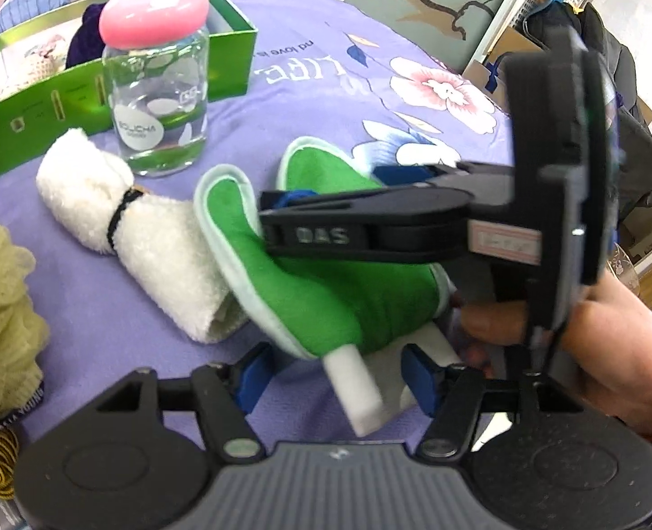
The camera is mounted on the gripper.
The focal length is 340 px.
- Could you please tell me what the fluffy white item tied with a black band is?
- A rolled white towel
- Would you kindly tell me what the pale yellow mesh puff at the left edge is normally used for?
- Washing the body
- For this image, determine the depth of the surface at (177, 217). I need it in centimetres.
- Approximately 15.7 centimeters
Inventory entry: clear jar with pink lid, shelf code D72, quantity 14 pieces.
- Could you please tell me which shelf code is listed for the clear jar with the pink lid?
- The shelf code listed for the jar is D72.
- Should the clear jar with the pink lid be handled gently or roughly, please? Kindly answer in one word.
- Gently
